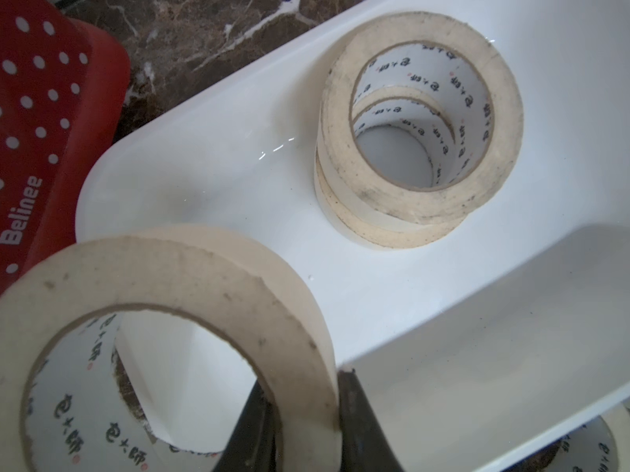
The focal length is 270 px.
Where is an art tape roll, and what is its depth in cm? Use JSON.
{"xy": [419, 76], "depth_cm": 16.9}
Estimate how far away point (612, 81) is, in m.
0.171
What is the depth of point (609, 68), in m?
0.170
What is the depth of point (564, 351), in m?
0.173
